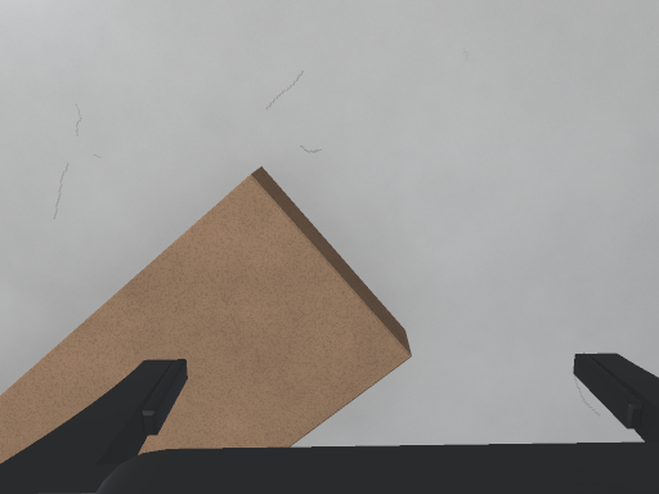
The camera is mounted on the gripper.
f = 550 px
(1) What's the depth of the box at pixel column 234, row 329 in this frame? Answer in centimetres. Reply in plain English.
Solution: About 22.2 cm from the camera.
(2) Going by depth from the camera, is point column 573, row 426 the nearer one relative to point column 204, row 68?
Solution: no
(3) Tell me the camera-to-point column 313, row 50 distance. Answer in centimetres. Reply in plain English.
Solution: Looks like 22.1 cm.
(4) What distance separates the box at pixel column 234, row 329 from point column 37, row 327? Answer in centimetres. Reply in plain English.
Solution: About 10.3 cm, straight-line.
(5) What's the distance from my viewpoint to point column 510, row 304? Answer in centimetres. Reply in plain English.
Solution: The camera is 24.5 cm from point column 510, row 304.
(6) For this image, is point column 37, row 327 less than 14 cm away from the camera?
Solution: no
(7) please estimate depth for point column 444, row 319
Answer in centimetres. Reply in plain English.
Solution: 24.8 cm, roughly.
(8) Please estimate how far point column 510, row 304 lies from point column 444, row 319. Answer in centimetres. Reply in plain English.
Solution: Roughly 3.0 cm.
